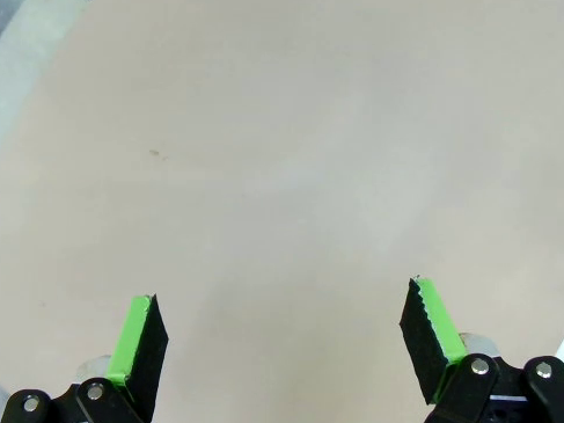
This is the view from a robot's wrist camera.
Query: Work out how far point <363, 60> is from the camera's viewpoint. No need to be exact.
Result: 37 centimeters.
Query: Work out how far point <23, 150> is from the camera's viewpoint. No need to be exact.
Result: 39 centimeters.
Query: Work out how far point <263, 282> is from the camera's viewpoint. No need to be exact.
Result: 36 centimeters.
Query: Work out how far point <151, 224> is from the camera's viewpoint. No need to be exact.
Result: 37 centimeters.
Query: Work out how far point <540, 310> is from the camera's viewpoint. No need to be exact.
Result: 34 centimeters.
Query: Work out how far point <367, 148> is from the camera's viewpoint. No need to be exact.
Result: 36 centimeters.
